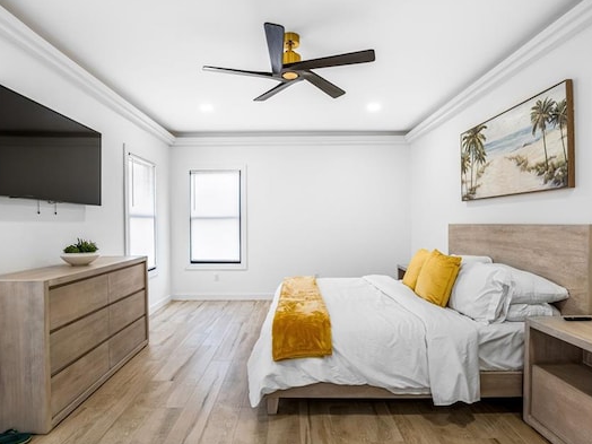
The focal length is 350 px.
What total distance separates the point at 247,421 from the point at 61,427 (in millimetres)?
1134

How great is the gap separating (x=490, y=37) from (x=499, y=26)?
162 millimetres

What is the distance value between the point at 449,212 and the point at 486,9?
2402 millimetres

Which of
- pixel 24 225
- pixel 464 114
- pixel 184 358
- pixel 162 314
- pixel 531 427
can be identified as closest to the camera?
pixel 531 427

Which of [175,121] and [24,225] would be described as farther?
[175,121]

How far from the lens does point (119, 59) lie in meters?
3.00

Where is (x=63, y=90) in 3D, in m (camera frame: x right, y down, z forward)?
(-1.98, -1.12, 3.01)

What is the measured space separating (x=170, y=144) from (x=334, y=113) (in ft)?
8.67

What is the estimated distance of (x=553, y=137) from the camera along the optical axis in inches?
101

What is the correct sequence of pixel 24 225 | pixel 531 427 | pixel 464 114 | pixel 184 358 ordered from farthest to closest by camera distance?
1. pixel 464 114
2. pixel 184 358
3. pixel 24 225
4. pixel 531 427

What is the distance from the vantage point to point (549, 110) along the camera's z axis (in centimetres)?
259

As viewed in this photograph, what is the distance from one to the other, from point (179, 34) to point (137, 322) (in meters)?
2.57

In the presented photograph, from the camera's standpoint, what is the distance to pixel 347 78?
3.46 meters

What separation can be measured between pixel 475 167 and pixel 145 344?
3.78m

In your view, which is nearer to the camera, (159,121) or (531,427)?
(531,427)

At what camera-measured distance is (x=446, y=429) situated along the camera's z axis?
2.15 meters

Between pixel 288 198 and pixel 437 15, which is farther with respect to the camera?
pixel 288 198

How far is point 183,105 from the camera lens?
421cm

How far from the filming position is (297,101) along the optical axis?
4084 millimetres

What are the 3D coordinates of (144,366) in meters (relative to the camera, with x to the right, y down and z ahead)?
(-1.31, 1.25, 3.07)

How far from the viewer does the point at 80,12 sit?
233 cm

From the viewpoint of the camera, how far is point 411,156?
552 centimetres

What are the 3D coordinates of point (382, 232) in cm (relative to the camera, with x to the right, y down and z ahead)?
(136, 16, 561)
